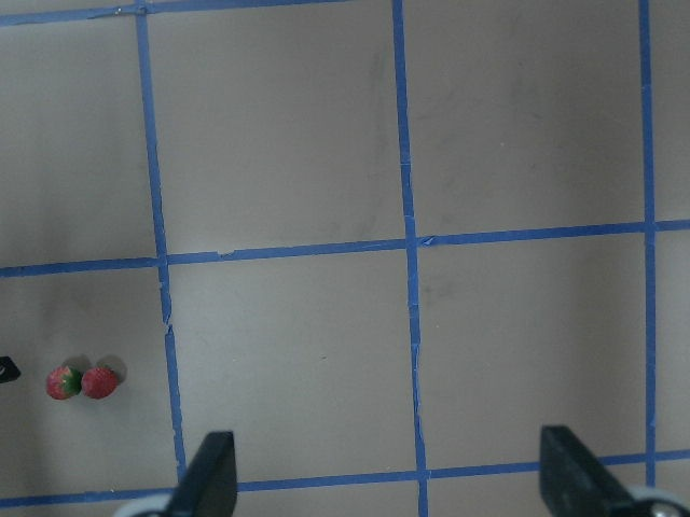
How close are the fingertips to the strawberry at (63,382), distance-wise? Approx. 42.1 centimetres.
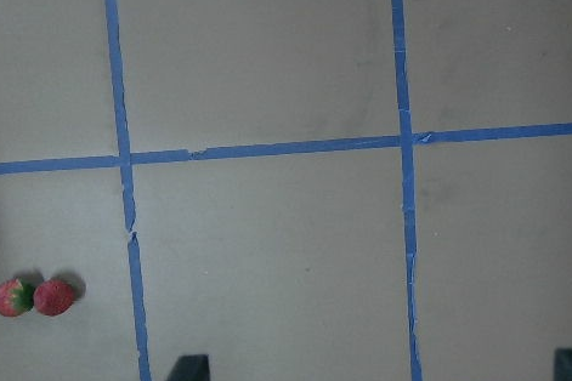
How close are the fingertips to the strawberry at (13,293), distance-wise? Approx. 42.3 centimetres.
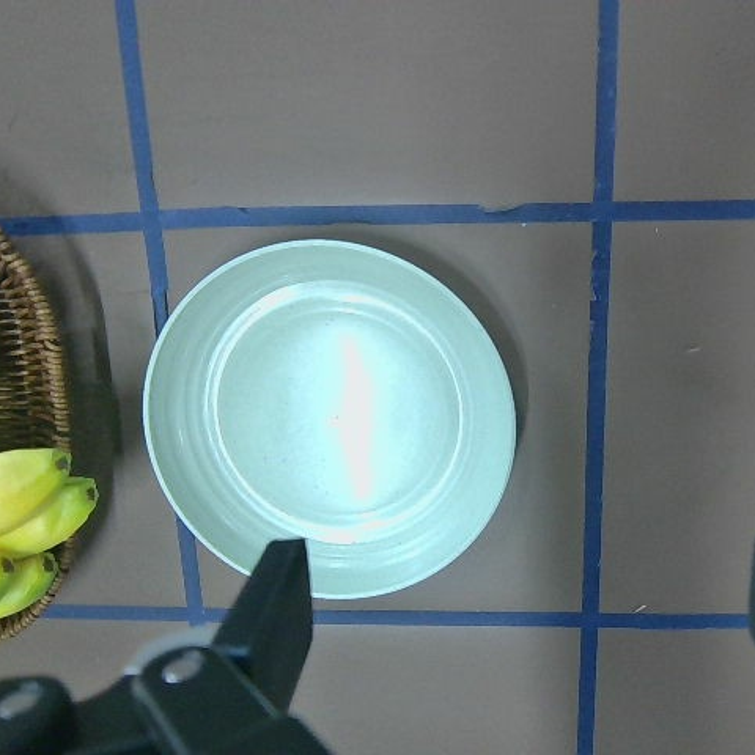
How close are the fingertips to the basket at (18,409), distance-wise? Approx. 37.3 centimetres.
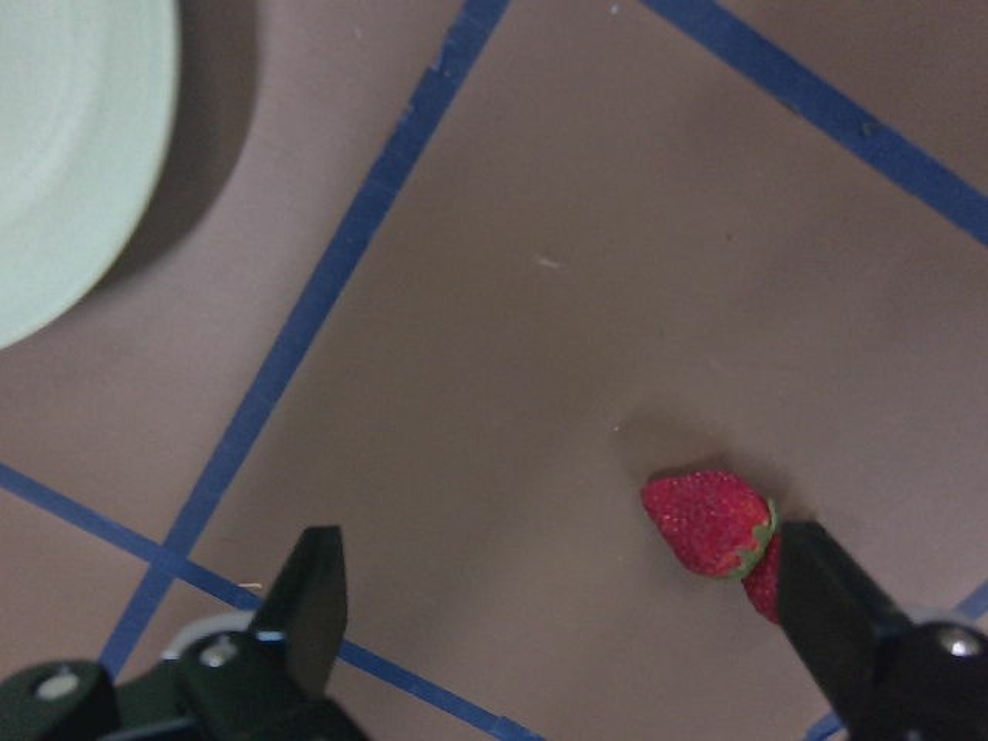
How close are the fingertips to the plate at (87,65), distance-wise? Approx. 16.8 centimetres.
